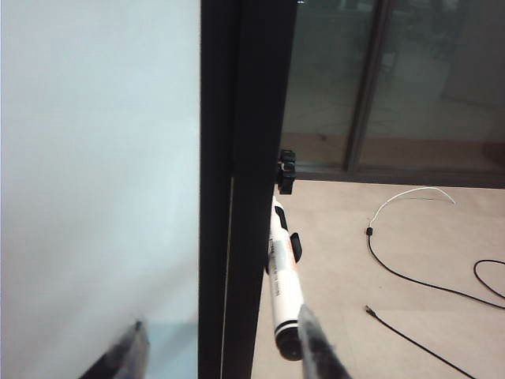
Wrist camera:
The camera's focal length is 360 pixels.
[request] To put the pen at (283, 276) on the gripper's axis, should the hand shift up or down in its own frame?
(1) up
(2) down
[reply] 2
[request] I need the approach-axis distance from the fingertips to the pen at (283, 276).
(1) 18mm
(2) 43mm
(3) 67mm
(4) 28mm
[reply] 3
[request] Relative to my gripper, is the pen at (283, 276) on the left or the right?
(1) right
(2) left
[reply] 1
